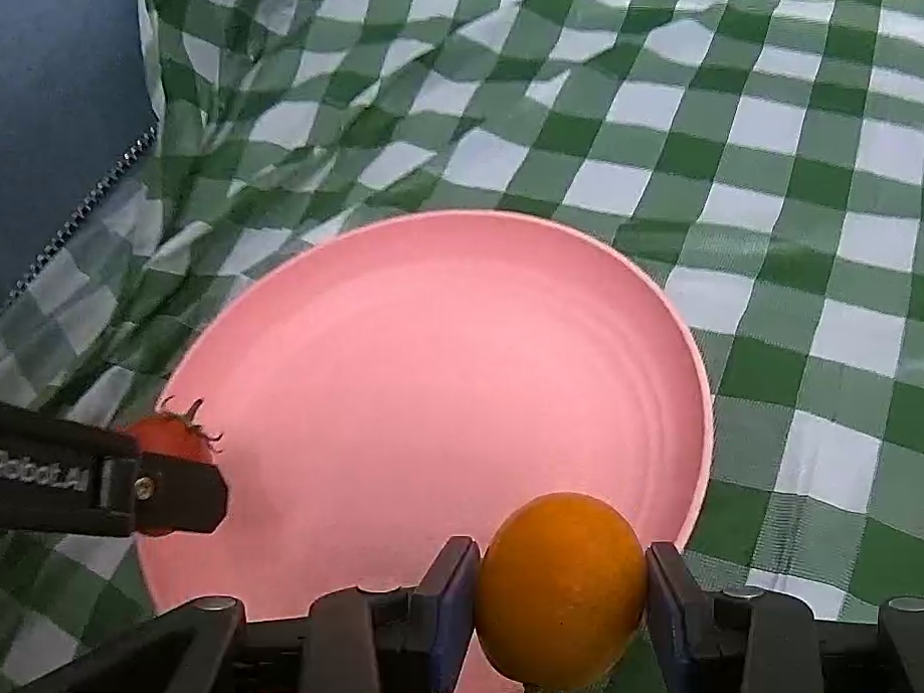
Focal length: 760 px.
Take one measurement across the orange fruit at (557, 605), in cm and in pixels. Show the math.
True size ~ 3.7 cm
Edges: (537, 686), (585, 495)
Apparent size = sqrt((585 - 537)**2 + (686 - 495)**2) = 197 px
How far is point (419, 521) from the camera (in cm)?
24.0
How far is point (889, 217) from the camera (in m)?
0.30
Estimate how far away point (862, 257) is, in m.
0.29
